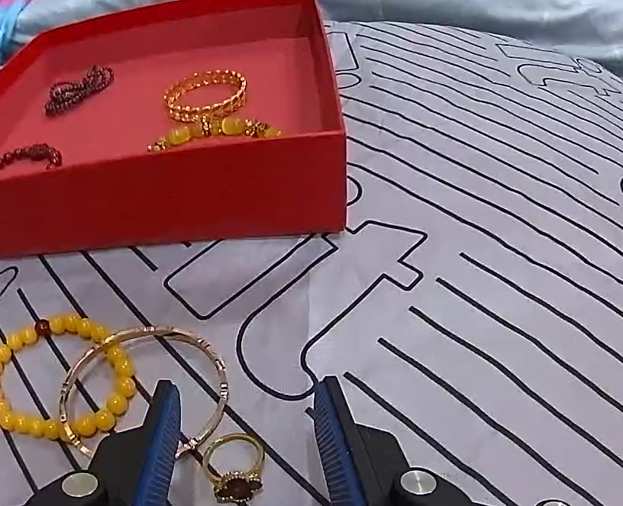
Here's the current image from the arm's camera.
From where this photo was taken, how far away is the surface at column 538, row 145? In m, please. Approx. 0.250 metres
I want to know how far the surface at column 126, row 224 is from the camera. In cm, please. Approx. 19.5 centimetres
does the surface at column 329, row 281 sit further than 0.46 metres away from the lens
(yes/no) No
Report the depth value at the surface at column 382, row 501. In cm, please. Approx. 7.3 centimetres
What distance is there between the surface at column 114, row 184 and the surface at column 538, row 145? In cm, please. Approx. 22.7 centimetres
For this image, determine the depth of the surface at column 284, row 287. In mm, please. Approx. 188 millimetres
